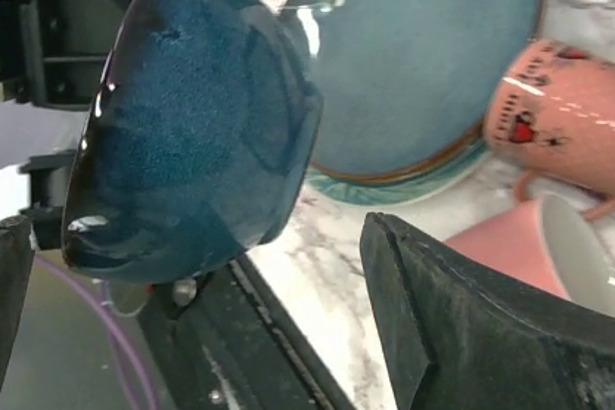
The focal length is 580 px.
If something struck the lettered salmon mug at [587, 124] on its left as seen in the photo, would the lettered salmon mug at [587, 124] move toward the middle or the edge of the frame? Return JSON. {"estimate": "the edge"}
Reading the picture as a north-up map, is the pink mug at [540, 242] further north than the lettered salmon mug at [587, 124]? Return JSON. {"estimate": "no"}
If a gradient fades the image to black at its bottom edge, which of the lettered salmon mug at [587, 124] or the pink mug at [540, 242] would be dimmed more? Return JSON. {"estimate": "the pink mug"}
